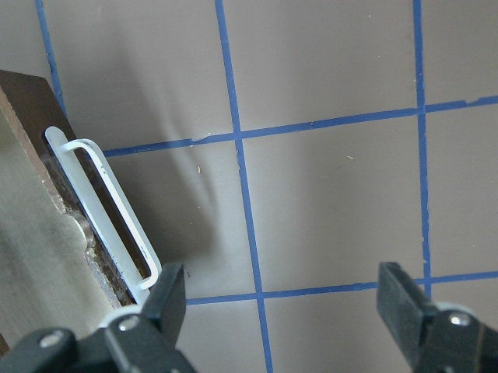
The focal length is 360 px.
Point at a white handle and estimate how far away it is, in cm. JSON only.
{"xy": [63, 149], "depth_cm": 35.0}
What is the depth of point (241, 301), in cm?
53.9
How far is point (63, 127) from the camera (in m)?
0.38
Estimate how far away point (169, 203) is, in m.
0.52
